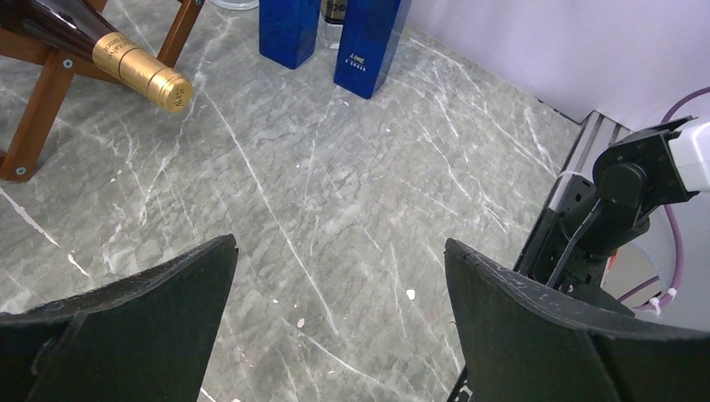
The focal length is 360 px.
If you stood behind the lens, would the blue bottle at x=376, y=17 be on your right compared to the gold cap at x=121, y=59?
yes

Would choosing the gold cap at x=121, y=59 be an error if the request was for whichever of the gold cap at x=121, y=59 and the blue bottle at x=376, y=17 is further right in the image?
yes

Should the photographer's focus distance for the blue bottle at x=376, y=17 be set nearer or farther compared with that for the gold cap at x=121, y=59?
farther

